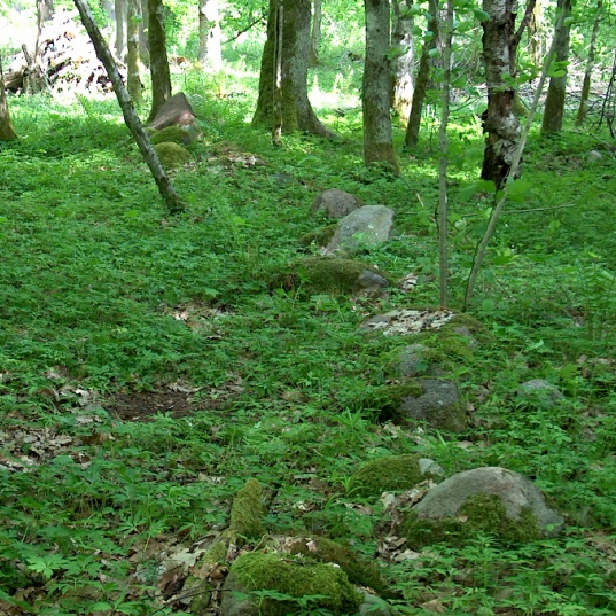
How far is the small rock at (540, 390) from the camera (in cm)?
625.0
